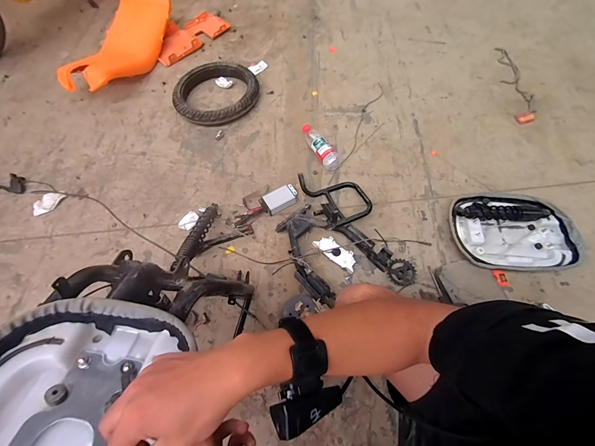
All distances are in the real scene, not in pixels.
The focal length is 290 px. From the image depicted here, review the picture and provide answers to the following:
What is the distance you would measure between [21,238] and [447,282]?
1431mm

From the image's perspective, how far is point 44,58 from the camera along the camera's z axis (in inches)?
58.10

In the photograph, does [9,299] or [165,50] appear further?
[165,50]

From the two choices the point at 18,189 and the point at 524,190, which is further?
the point at 18,189

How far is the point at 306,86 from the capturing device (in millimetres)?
1296

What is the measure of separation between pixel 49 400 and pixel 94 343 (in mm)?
69

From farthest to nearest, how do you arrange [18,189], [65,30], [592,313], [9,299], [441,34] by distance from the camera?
[65,30], [441,34], [18,189], [9,299], [592,313]

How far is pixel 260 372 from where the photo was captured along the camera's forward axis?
0.26m

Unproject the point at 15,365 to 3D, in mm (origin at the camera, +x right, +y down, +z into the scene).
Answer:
(-326, 164, 335)

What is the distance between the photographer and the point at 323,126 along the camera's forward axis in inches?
47.33

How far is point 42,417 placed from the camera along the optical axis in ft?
1.04

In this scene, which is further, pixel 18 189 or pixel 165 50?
pixel 165 50

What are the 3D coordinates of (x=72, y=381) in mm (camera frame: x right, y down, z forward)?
(-265, 187, 342)

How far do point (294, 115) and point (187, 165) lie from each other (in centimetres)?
48.5

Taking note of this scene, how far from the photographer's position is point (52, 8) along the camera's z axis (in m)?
1.70

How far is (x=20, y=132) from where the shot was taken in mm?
1262

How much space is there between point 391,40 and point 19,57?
1.90 m

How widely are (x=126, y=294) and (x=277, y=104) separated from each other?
3.402 feet

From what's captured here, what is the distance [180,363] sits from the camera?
0.26 metres

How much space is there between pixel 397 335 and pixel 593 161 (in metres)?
1.24

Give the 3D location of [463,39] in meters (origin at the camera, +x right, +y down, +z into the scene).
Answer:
(0.798, -0.884, 1.397)

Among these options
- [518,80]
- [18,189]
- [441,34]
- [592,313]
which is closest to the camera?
[592,313]

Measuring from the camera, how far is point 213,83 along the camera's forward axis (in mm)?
1318
